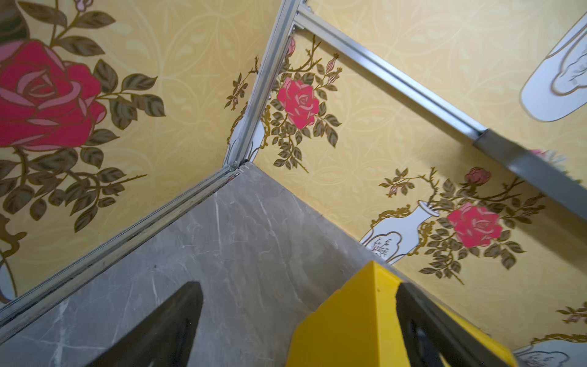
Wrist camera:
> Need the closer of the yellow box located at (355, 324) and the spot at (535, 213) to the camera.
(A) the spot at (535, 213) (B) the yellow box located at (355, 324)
(B) the yellow box located at (355, 324)
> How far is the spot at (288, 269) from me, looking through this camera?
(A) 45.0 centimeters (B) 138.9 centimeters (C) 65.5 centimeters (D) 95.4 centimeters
(A) 45.0 centimeters
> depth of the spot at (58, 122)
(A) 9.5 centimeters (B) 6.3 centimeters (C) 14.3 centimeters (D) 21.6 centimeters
(D) 21.6 centimeters
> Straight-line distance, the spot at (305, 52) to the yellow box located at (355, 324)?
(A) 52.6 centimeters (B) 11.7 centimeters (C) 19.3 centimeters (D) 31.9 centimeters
(A) 52.6 centimeters
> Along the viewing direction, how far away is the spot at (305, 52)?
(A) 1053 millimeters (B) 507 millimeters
(B) 507 millimeters
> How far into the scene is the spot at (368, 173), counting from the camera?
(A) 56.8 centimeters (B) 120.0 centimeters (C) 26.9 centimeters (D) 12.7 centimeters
(A) 56.8 centimeters
